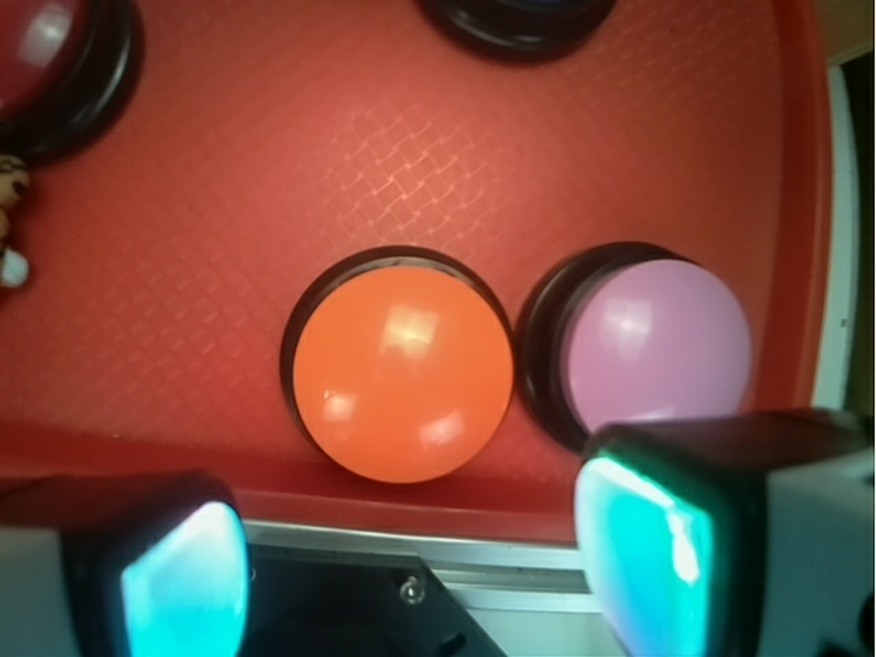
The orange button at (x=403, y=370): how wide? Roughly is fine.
Best guess: 7 cm.

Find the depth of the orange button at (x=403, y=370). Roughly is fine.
It's 15 cm away.

